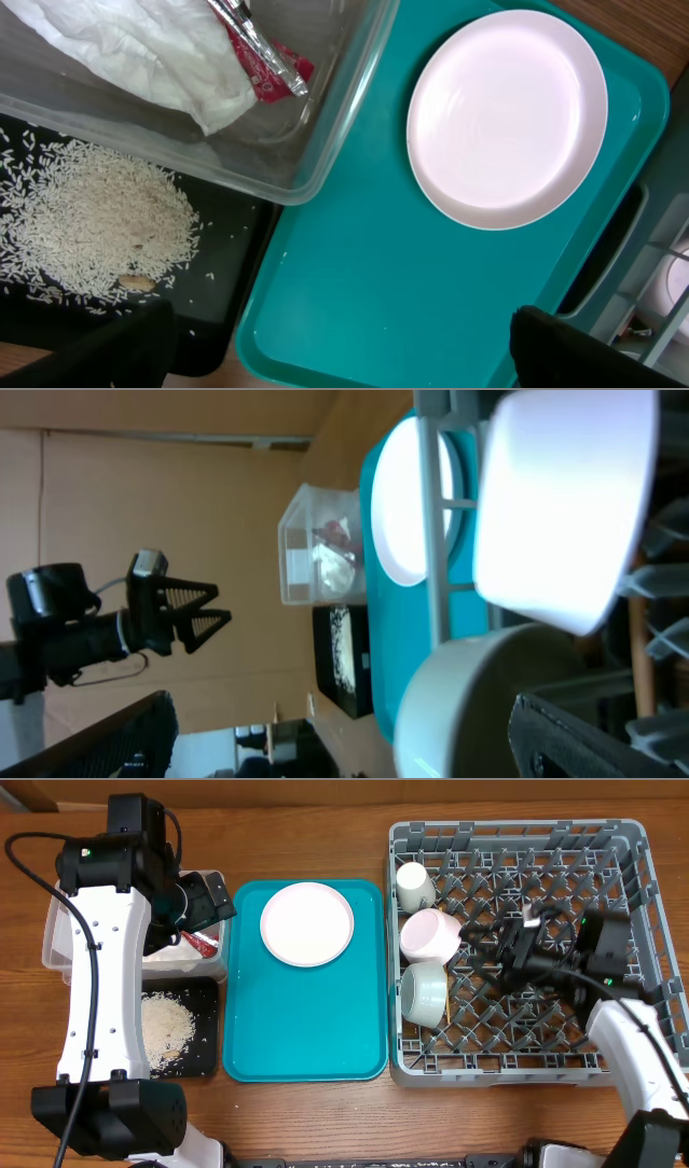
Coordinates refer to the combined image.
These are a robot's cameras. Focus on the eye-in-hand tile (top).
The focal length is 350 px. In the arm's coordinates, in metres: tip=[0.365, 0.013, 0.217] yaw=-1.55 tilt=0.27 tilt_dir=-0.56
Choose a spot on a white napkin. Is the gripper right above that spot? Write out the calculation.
White napkin: pixel (130, 49)
Going straight down, the gripper lands at: (307, 176)
Offset right in the picture ≈ -0.118 m
Offset up in the picture ≈ 0.095 m
Picture right, in the arm's axes = (cos(yaw), sin(yaw)) = (cos(-1.55), sin(-1.55)) = (0.021, -1.000)
Picture up, in the arm's axes = (-sin(yaw), cos(yaw)) = (1.000, 0.021)
Move = offset right × picture right + offset up × picture up = -0.118 × (0.021, -1.000) + 0.095 × (1.000, 0.021) = (0.093, 0.120) m
Target = tip + move = (0.365, 0.013) + (0.093, 0.120) = (0.458, 0.133) m
Length of the move = √(0.093² + 0.120²) = 0.152 m
Lined up (within 0.02 m)? 0.152 ≥ 0.02, so no
